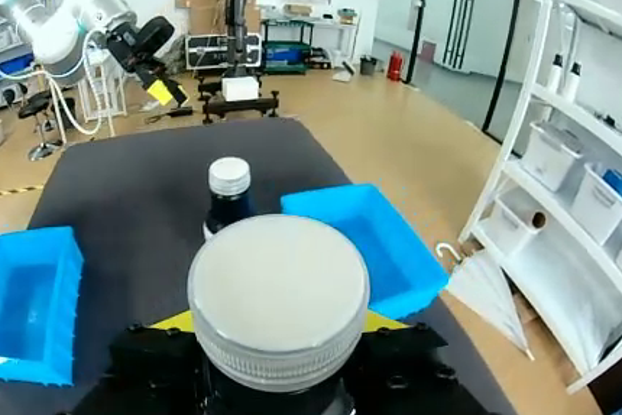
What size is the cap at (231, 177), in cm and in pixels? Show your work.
Physical span: about 3.9 cm
Endpoints: (209, 177), (249, 177)
Span in the image = 249 - 209 = 40 px
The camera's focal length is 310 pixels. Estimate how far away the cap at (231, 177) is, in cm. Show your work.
Distance = focal length * physical span / span in the image = 310 * 3.9 / 40 = 30.2 cm
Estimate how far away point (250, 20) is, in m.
3.275
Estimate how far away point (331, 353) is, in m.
0.064
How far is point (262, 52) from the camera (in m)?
3.755
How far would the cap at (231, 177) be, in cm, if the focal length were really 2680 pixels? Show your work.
Distance = focal length * physical span / span in the image = 2680 * 3.9 / 40 = 261.3 cm
